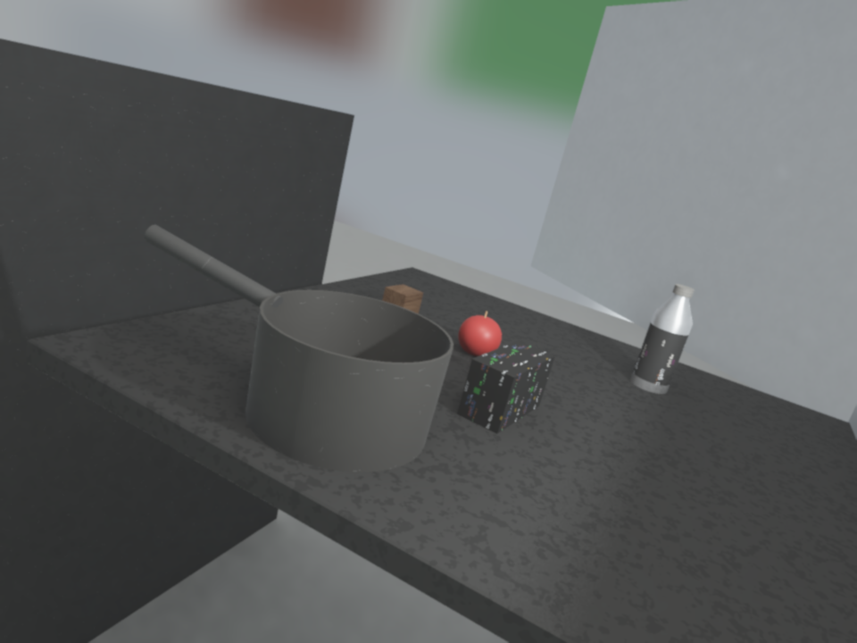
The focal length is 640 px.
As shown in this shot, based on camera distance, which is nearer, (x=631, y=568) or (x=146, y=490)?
(x=631, y=568)

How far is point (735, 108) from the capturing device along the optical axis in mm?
4552

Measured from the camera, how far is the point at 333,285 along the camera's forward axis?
1.183m

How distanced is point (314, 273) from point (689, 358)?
3736 mm

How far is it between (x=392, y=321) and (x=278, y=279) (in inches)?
30.33

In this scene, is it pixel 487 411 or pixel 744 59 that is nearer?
pixel 487 411

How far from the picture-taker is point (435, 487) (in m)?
0.612

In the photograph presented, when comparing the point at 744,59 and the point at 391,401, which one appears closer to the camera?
the point at 391,401

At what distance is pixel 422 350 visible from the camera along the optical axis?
729 mm

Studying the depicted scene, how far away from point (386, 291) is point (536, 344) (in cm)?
28.4

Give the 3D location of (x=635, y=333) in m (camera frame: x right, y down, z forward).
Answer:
(1.592, 0.093, 4.921)

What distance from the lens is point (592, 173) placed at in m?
5.854

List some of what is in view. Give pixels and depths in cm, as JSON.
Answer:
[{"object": "bottle", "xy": [664, 342], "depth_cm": 101.0}, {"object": "block", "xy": [403, 296], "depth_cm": 106.8}]

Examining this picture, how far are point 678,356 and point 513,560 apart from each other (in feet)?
1.990

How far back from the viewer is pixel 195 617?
1.436m

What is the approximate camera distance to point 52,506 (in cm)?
111.4

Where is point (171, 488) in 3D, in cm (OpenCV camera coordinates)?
(-55.3, 35.9, 137.7)

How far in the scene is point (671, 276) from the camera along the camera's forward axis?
4942 mm
